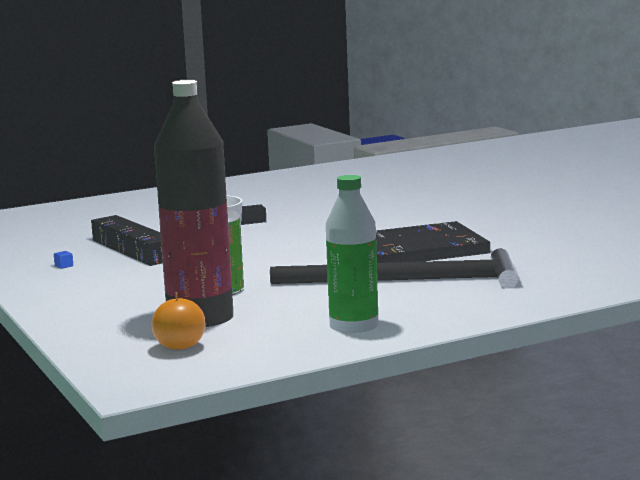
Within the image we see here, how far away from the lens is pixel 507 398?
316.0cm

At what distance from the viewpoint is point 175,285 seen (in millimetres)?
1688

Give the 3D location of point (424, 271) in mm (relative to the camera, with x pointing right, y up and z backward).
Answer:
(146, -44, -1842)

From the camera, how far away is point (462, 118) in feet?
17.80

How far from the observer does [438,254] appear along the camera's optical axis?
1947mm

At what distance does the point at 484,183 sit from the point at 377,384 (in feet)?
3.26

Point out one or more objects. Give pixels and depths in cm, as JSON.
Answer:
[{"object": "hammer", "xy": [412, 270], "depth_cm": 184.3}, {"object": "book", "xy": [429, 243], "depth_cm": 197.0}]

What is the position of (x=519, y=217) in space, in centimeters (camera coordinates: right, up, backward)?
(32.8, 3.7, -216.8)

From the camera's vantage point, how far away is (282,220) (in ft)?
7.26

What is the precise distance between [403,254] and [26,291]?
1.791 feet

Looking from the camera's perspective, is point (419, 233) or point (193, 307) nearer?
point (193, 307)

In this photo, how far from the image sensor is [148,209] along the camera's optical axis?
7.632 feet

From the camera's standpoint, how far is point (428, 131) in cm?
555.0

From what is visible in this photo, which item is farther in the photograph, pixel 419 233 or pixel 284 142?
pixel 284 142

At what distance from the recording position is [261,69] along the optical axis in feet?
17.48

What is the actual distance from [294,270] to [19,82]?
280.4cm

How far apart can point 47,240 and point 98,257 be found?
15.3cm

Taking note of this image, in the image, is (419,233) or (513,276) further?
(419,233)
